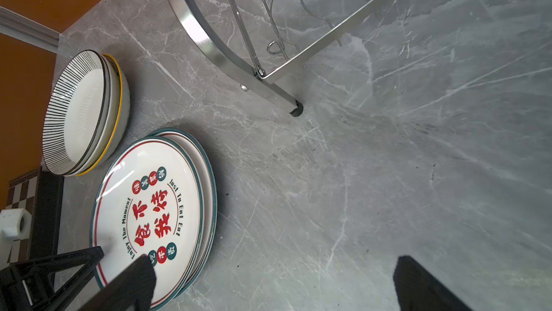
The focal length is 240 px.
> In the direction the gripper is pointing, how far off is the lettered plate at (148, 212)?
Around 186 mm
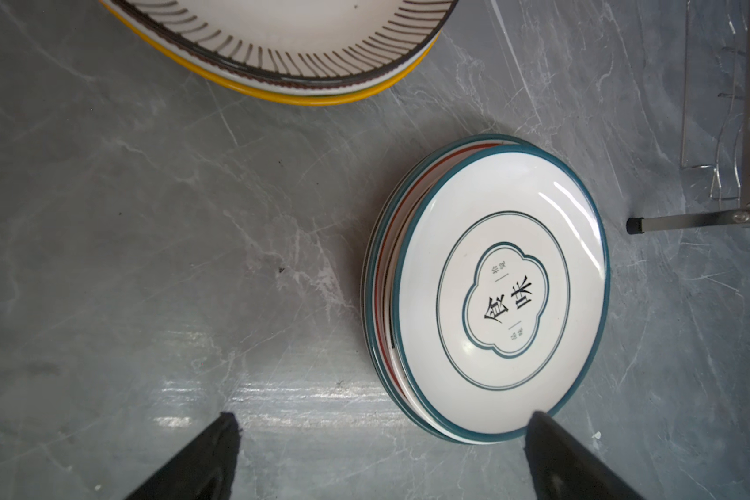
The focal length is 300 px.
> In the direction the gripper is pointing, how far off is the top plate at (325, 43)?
Around 123 mm
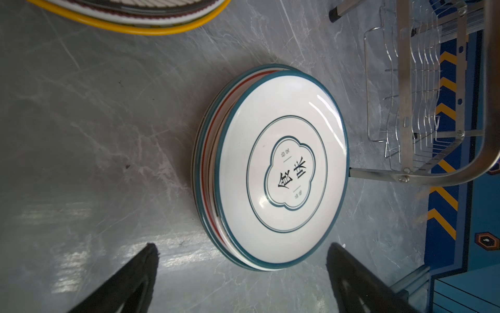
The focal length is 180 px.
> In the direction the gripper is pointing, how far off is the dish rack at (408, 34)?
Around 173 mm
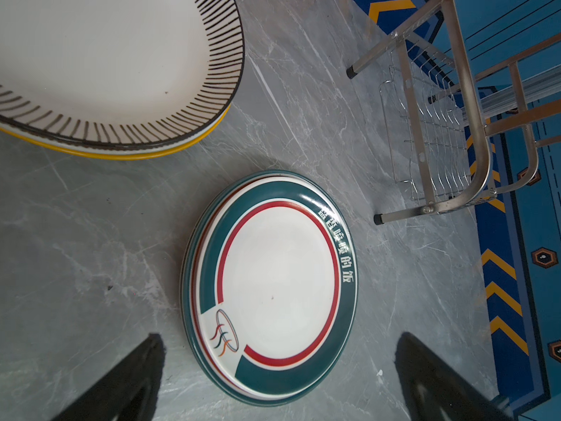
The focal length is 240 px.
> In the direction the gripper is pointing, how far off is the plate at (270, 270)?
Around 115 mm
